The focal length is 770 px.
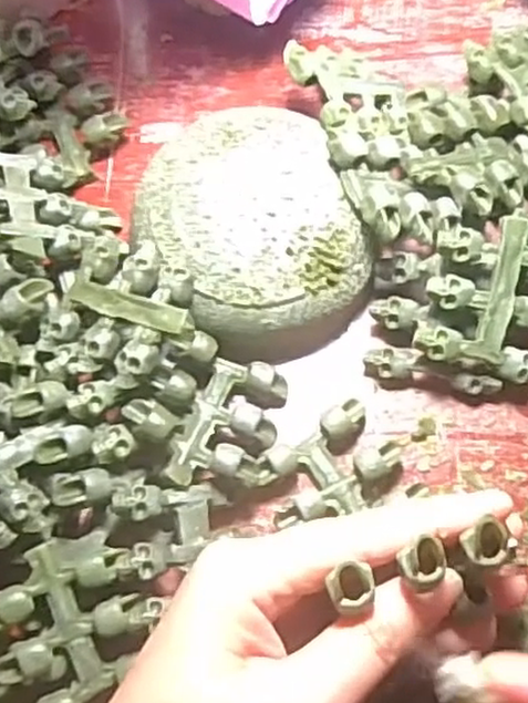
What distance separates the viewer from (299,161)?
1.052 ft

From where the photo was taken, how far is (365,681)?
0.21m

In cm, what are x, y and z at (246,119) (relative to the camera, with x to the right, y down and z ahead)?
(-0.8, -10.0, 32.9)

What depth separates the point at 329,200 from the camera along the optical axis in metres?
0.32

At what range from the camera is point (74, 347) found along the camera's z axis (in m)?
0.31

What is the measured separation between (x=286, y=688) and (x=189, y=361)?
14.1cm

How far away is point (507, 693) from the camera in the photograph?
18.5 centimetres

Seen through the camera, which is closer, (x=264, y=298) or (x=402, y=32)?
(x=264, y=298)

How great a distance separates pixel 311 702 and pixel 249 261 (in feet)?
0.55

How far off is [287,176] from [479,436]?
135mm

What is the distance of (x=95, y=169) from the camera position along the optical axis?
360mm

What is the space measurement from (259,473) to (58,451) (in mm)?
78

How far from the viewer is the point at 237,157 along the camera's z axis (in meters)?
0.32

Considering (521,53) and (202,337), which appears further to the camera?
(521,53)

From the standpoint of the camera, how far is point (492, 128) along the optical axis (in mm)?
346

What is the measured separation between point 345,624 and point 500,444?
129 mm

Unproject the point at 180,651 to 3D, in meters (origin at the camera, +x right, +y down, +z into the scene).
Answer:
(-0.023, 0.085, 0.215)

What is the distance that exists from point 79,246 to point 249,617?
0.18m

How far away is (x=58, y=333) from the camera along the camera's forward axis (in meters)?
0.31

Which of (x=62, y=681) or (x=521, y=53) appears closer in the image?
(x=62, y=681)

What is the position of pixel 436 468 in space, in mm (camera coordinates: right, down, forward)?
(71, 49, 317)
